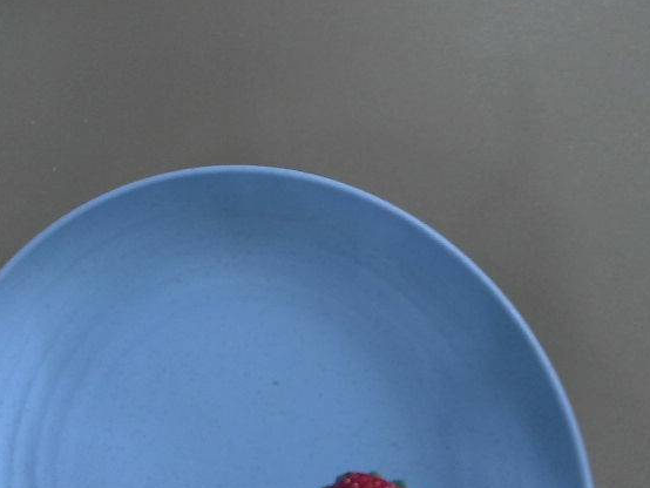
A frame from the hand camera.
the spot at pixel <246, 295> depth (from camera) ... 8 inches
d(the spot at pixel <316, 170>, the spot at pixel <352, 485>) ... 5 inches
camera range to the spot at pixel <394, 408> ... 8 inches
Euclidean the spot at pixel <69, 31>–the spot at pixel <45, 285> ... 4 inches
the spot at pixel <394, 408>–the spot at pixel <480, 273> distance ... 2 inches
